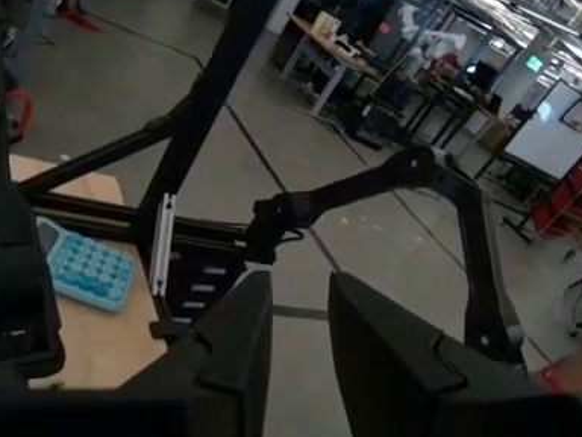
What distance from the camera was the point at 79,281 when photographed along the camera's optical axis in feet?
2.042

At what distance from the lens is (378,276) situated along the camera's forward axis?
10.572 ft

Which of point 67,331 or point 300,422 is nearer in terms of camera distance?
point 67,331

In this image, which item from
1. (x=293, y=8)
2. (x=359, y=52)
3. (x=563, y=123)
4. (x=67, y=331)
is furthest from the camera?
(x=293, y=8)

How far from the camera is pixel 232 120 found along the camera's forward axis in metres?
4.019

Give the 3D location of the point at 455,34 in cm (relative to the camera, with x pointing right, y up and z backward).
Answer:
(171.1, 192.5, -518.7)

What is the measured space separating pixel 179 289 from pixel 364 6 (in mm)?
5008

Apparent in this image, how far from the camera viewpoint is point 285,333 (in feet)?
7.649

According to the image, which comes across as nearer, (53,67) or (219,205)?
(219,205)

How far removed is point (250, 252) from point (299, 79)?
485.9 centimetres

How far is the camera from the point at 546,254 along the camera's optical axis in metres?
5.239

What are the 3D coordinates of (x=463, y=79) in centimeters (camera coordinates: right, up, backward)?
(177.5, 143.9, -516.0)

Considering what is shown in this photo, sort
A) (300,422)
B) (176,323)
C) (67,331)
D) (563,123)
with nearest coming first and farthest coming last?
(67,331) < (176,323) < (300,422) < (563,123)

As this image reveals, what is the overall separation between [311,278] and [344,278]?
274.6 centimetres

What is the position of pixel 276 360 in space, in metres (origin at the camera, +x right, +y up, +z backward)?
(-0.066, -0.617, -2.144)

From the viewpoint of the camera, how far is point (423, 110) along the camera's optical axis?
5.079 metres

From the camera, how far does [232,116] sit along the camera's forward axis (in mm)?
4064

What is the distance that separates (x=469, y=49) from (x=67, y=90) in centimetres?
404.3

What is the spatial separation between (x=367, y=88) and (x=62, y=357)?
193.45 inches

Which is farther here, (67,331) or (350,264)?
(350,264)

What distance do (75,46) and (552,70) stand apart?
182.30 inches

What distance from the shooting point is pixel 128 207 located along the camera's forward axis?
810mm

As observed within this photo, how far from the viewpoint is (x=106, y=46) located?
394.2 centimetres
